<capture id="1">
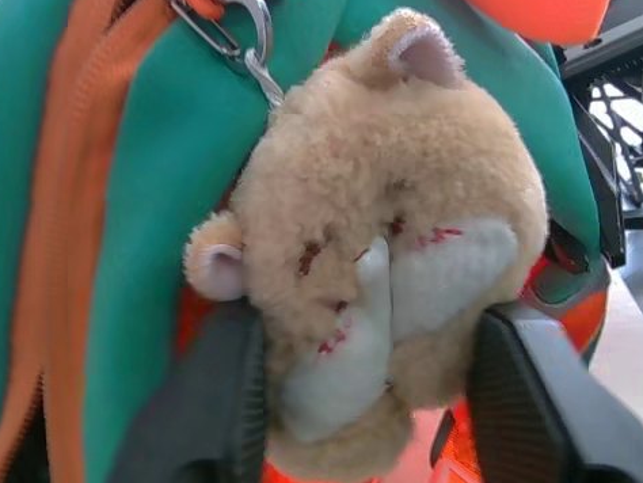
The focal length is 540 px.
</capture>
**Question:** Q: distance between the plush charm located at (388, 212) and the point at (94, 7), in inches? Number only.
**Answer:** 2.5

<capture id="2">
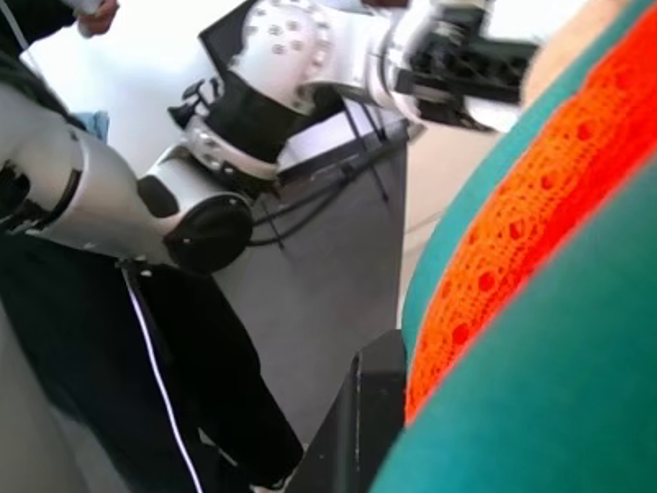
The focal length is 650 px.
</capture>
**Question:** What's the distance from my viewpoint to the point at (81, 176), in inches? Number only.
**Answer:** 14.0

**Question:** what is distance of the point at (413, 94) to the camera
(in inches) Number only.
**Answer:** 13.0

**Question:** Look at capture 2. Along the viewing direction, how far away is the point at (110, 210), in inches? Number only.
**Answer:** 14.7

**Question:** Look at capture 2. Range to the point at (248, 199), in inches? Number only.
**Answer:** 16.7

